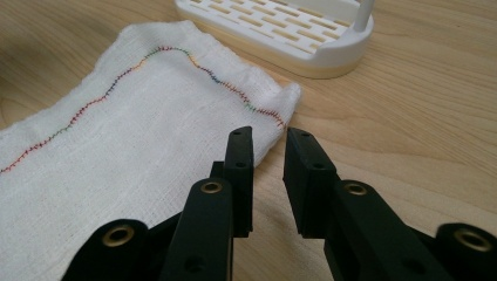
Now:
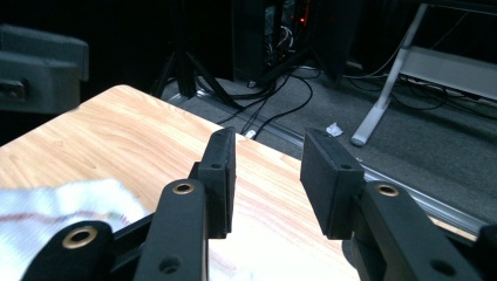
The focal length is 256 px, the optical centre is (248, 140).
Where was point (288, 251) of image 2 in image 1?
out of view
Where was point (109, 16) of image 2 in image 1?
out of view
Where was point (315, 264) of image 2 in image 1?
out of view
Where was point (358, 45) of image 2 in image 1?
out of view
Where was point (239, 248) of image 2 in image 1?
out of view
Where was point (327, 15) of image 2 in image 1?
out of view
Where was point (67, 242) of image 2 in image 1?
on the gripper
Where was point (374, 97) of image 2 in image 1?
out of view
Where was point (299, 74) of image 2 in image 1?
out of view
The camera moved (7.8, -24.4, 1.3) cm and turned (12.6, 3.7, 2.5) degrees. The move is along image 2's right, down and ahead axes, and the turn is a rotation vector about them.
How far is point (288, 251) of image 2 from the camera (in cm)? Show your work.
Same point in image 1: out of view, so can't triangulate
Estimated depth ≈ 28.6 cm
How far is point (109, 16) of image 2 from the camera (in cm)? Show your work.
Same point in image 1: out of view, so can't triangulate
Estimated depth ≈ 107.2 cm
